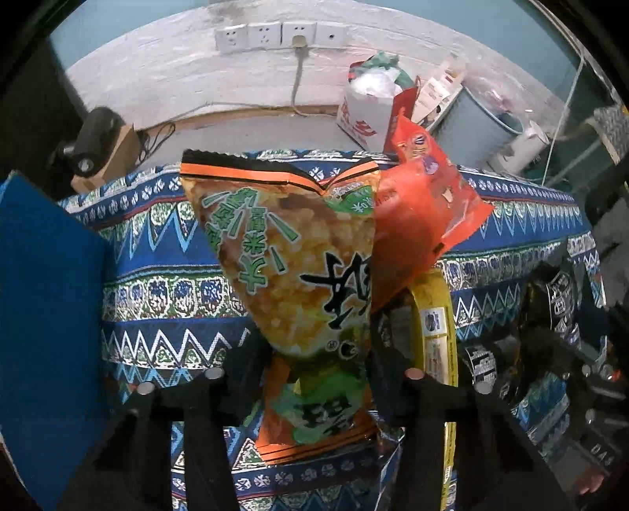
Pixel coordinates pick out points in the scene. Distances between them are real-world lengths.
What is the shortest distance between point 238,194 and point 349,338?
6.1 centimetres

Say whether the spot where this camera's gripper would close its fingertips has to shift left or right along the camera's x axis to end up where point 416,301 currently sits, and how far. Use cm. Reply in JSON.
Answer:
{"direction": "right", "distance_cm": 6.1}

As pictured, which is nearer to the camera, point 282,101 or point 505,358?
point 505,358

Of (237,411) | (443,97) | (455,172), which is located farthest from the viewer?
(443,97)

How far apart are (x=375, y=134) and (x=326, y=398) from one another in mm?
611

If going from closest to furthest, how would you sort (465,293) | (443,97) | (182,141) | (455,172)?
1. (455,172)
2. (465,293)
3. (443,97)
4. (182,141)

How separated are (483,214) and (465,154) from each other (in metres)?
0.672

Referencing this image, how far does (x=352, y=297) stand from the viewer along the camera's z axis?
7.6 cm

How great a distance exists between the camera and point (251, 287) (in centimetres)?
7.0

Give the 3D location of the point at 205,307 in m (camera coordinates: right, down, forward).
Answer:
(-0.063, 0.025, 0.130)

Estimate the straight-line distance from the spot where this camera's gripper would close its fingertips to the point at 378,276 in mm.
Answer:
46

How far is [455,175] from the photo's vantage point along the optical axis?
0.397 ft

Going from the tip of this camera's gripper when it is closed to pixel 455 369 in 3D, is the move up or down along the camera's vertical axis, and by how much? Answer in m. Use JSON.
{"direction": "down", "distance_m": 0.031}

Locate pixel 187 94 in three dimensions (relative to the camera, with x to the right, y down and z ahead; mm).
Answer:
(-379, -513, 519)

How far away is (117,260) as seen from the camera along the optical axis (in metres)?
0.134

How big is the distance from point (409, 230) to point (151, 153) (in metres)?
0.821

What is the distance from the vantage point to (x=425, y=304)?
0.434ft

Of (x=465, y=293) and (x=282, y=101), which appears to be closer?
(x=465, y=293)

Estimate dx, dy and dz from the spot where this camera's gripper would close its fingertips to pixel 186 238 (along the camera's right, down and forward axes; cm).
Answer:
(-8.0, -5.1, 0.7)

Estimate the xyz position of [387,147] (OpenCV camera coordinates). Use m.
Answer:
(0.203, -0.318, 0.580)

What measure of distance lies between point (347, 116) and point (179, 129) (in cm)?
55.0

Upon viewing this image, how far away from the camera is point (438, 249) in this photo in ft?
0.445

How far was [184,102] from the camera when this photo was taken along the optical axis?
1.785 ft

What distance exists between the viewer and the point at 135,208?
0.142 m

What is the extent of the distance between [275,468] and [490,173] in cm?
31.4

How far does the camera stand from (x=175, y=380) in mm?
112
